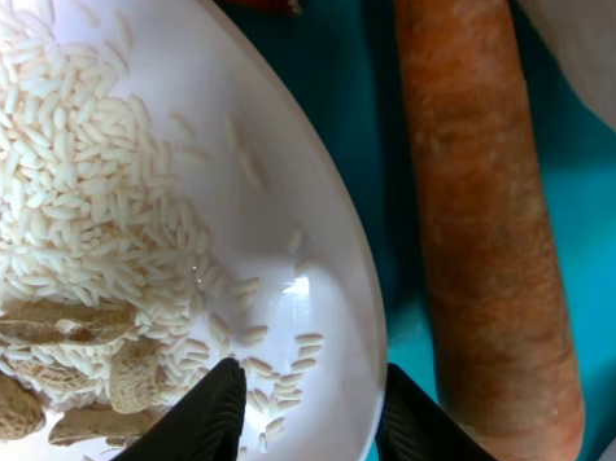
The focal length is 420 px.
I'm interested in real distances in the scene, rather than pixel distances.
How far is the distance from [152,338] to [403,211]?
0.066m

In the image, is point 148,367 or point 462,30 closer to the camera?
point 462,30

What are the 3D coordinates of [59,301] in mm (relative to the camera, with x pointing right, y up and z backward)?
(-56, -16, -95)

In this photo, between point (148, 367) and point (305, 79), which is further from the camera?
point (148, 367)

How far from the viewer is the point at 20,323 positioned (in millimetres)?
95

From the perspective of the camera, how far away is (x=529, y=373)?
3.01 inches

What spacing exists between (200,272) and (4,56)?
54mm

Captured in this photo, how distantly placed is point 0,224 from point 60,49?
40 mm

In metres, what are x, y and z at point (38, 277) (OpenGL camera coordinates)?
(-0.059, -0.010, -0.092)

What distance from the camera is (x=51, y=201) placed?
86 mm

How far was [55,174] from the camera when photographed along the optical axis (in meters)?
0.084

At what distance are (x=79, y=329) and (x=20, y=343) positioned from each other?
0.017 meters

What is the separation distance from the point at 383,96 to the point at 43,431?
4.84 inches

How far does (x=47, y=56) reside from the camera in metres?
0.075

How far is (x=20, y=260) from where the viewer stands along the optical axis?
91mm

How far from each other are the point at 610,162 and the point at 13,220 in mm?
122

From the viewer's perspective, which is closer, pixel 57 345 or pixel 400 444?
pixel 400 444

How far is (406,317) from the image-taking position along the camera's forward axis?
9.9 centimetres

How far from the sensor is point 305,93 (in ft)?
0.268

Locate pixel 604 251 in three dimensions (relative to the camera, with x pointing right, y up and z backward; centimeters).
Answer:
(6.5, -0.5, -9.0)

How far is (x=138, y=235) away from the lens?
0.294 feet
